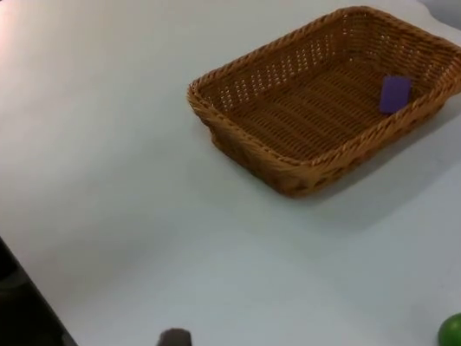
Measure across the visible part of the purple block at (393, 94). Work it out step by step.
Actual size ~ 3.0 cm
Edge pixels: (381, 93), (408, 97)
Size in pixels = sqrt((408 - 381)**2 + (97 - 93)**2) = 27 px
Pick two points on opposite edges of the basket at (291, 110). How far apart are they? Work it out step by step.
Actual size ~ 28.8 cm
Edge pixels: (224, 152), (436, 36)
Size in pixels = sqrt((436 - 224)**2 + (152 - 36)**2) = 242 px
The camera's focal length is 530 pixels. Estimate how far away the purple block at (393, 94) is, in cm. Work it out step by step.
Distance from the camera = focal length * actual size / size in pixels = 530 * 3.0 / 27 = 58.9 cm
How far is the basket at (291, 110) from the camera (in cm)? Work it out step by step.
Distance from the camera = focal length * actual size / size in pixels = 530 * 28.8 / 242 = 63.1 cm
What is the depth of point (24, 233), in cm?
54.3
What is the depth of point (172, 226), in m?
0.537
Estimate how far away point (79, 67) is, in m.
0.749
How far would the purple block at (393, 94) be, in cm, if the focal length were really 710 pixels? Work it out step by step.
Distance from the camera = focal length * actual size / size in pixels = 710 * 3.0 / 27 = 78.9 cm
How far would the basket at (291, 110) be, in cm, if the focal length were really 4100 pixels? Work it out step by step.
Distance from the camera = focal length * actual size / size in pixels = 4100 * 28.8 / 242 = 487.9 cm
